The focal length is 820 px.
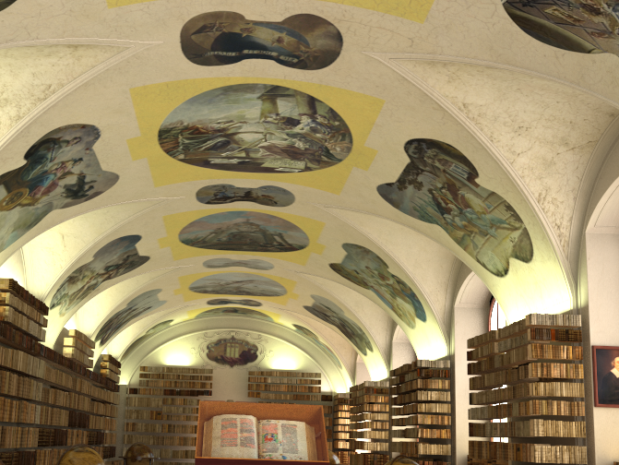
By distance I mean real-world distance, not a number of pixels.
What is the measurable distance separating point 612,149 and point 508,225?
2501mm

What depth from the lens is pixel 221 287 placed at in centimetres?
3187

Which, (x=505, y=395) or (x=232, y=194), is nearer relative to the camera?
(x=505, y=395)

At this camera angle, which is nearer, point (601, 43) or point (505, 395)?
point (601, 43)

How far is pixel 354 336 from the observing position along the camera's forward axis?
3165 cm

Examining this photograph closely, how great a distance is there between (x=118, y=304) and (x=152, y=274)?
1.98 m

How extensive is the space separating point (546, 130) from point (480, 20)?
317 cm

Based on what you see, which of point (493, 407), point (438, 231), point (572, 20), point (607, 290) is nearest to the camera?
point (572, 20)

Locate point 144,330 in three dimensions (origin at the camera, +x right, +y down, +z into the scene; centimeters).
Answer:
(-738, 438, 3599)

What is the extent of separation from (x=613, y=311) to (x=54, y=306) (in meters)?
14.6

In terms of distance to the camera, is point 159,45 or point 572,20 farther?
point 159,45

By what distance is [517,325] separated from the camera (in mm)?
14652

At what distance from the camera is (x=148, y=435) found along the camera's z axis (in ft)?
119

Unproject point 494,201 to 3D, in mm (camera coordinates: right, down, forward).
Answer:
(3309, -544, 15093)

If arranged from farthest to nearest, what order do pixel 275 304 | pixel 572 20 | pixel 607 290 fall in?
pixel 275 304 → pixel 607 290 → pixel 572 20

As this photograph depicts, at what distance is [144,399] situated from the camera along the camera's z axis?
36.7 meters

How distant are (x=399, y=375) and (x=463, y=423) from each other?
2824 millimetres

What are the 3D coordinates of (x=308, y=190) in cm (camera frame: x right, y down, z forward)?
(-3, -97, 1918)

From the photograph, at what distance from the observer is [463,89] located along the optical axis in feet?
42.3

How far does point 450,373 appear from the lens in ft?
71.4

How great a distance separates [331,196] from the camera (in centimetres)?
1923

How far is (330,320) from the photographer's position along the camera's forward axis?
107 feet

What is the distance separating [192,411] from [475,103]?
27046 millimetres
